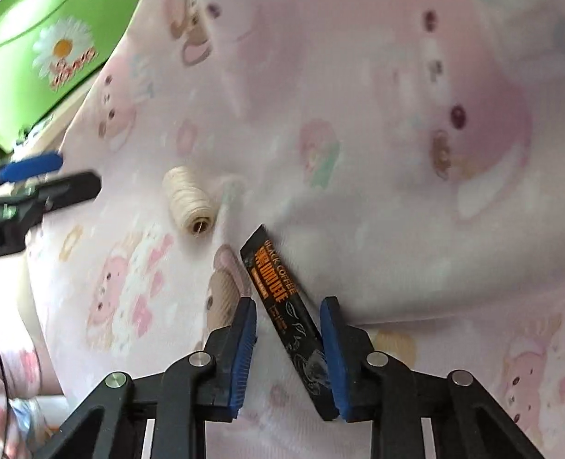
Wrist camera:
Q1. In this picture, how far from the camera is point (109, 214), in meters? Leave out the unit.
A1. 0.191

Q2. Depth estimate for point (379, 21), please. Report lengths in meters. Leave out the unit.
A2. 0.065

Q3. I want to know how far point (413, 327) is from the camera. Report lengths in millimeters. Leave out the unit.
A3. 102

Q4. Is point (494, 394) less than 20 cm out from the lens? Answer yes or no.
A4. Yes.

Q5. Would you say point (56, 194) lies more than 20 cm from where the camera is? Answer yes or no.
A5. No.

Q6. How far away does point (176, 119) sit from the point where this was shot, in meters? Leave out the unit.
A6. 0.191

